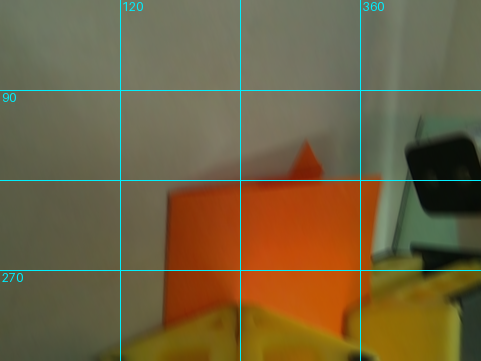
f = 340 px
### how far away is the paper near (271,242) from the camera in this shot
9.8 cm

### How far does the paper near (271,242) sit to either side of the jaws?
right 1.0 cm

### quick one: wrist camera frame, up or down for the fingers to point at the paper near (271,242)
up

